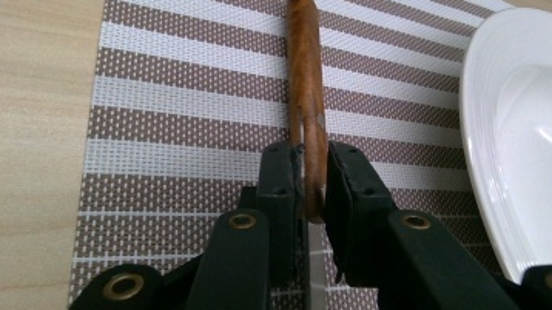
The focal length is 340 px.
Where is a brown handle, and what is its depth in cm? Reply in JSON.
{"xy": [307, 134], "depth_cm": 10.2}
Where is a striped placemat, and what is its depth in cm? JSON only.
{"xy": [187, 116], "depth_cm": 11.8}
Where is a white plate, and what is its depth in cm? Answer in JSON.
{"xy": [535, 80], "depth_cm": 17.8}
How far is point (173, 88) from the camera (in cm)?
12.0
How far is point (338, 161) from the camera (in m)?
0.09
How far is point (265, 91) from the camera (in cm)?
13.5
